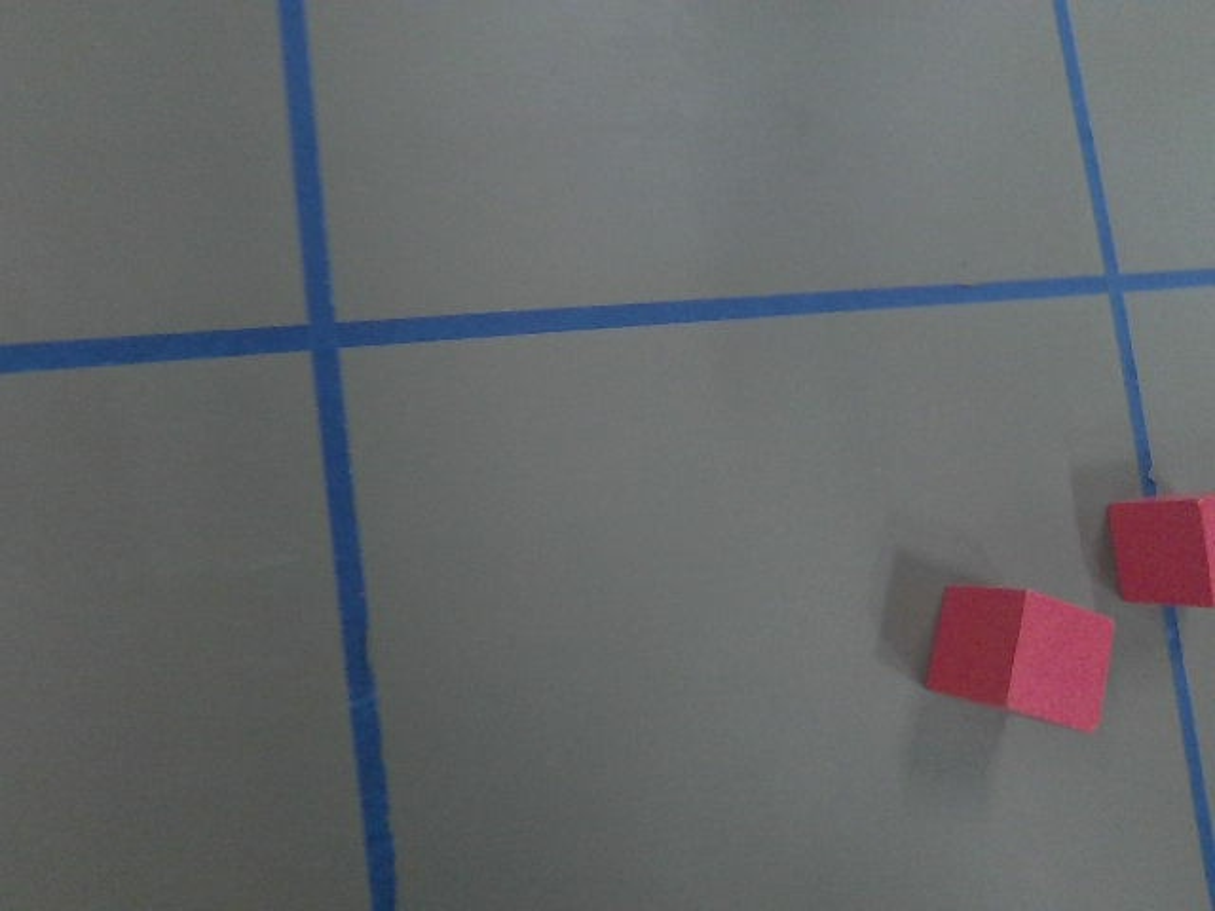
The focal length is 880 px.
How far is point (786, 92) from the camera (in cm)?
38.9
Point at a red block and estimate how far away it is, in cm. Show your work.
Location: (1018, 650)
Opposite edges: (1008, 708), (1039, 595)
Size in the image = √((1039 - 1008)² + (708 - 595)²) = 117 px
Physical size ≈ 4.5 cm
Depth = focal length × physical size / size in the image = 880 × 4.5 / 117 = 33.8 cm
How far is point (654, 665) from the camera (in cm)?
34.0
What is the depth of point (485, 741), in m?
0.318
